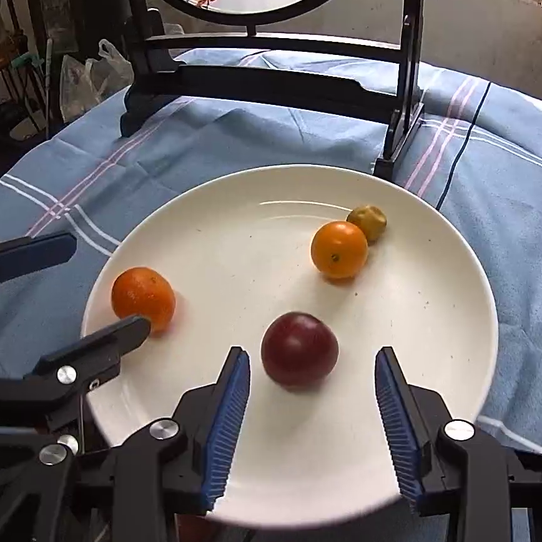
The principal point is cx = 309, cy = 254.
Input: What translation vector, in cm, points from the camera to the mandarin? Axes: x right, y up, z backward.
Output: [-10.2, -2.3, -21.5]
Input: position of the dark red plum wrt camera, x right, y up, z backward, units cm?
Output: [-0.7, -4.6, -19.0]
